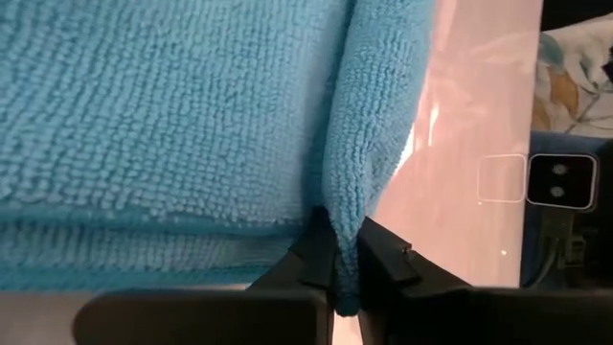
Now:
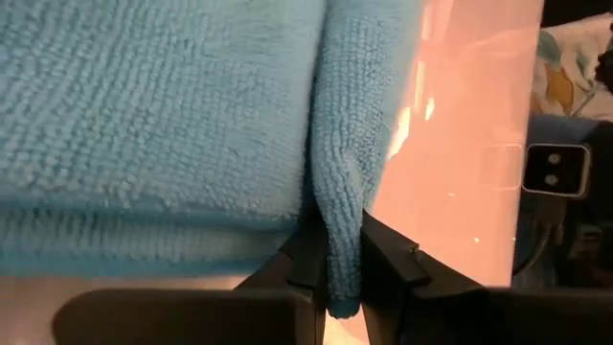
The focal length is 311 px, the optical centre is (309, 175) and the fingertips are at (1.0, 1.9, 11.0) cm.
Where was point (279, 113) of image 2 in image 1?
[269, 117]
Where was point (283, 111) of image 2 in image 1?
[273, 115]
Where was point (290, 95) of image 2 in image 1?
[281, 98]
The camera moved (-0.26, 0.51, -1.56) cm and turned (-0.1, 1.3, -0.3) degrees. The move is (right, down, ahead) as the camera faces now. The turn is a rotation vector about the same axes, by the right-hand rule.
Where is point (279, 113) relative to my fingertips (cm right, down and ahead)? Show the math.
Match in image 1: (269, 117)
Lens distortion: small
Without the rotation = (269, 117) rotated by (0.1, -1.3, 0.3) degrees = (262, 116)
Parallax in x = 262 - 279 = -17 px
Pixels from centre = 262 - 309 = -47 px
Depth = (focal length * move right - pixels from centre * move ahead) / parallax = (311 * (-0.26) - (-47) * (-1.56)) / (-17) = (-80.86 - 73.32) / (-17) = -154.18 / (-17) = 9.1 cm
Right of the camera = (x - centre x) * depth / focal length = (279 - 309) * 9.1 / 311 = -0.9 cm
Down from the camera = (y - centre y) * depth / focal length = (113 - 175) * 9.1 / 311 = -1.8 cm
Offset = (right, down, depth) - fingertips = (-0.9, -1.8, 9.1) - (1.0, 1.9, 11.0) = (-1.9, -3.7, -1.9) cm
If I closed now, would that point be between the fingertips? no
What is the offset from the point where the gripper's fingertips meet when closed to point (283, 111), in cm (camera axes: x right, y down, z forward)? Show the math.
Match in image 1: (273, 115)
Lens distortion: small
Without the rotation = (273, 115) rotated by (0.1, -1.3, 0.3) degrees = (266, 114)
Parallax in x = 266 - 283 = -17 px
Pixels from centre = 266 - 309 = -43 px
Depth = (focal length * move right - pixels from centre * move ahead) / parallax = (311 * (-0.26) - (-43) * (-1.56)) / (-17) = (-80.86 - 67.08) / (-17) = -147.94 / (-17) = 8.7 cm
Right of the camera = (x - centre x) * depth / focal length = (283 - 309) * 8.7 / 311 = -0.7 cm
Down from the camera = (y - centre y) * depth / focal length = (111 - 175) * 8.7 / 311 = -1.8 cm
Offset = (right, down, depth) - fingertips = (-0.7, -1.8, 8.7) - (1.0, 1.9, 11.0) = (-1.7, -3.7, -2.3) cm
If I closed now, would that point be between the fingertips? no
